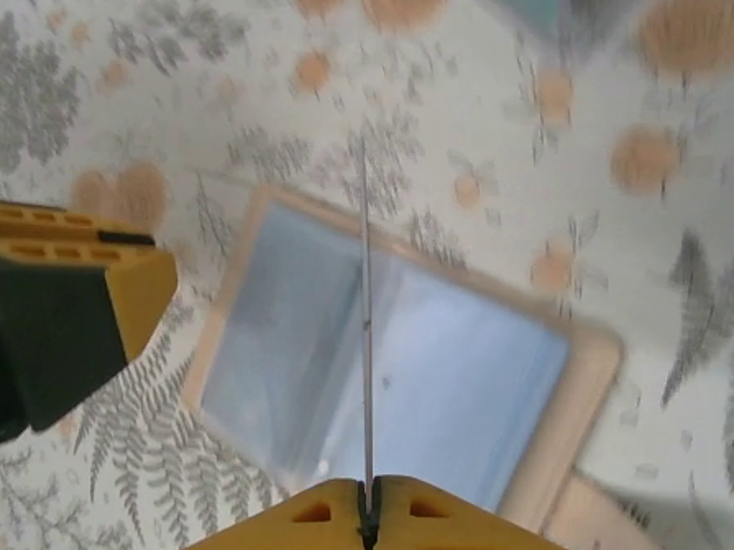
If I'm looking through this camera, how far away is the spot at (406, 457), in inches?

roughly 8.9 in

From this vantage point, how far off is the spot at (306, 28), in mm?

roughly 271 mm

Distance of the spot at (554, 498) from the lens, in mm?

roughly 198 mm

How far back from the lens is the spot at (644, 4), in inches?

roughly 7.7 in

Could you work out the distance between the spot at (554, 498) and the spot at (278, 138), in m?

roughly 0.176 m

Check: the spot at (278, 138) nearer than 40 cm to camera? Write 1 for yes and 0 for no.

1

